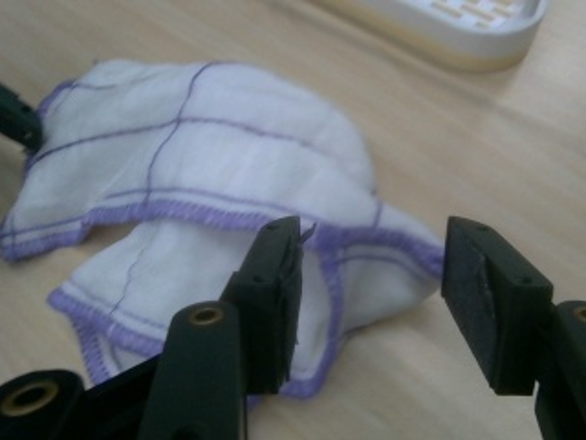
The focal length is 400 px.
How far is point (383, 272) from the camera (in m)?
0.14
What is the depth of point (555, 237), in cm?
17.5
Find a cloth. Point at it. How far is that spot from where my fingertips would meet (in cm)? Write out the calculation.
Where the fingertips would meet: at (367, 243), depth ≈ 11.2 cm
Cloth: at (196, 184), depth ≈ 14.8 cm
Forward = object depth - fingertip depth = 14.8 - 11.2 = 3.6 cm
Right of the fingertips ≈ -6.1 cm
Down from the fingertips ≈ -2.0 cm
Total distance = √(forward² + right² + down²) = √(3.6² + (-6.1)² + (-2.0)²) = 7.4 cm
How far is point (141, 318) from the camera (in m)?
0.13
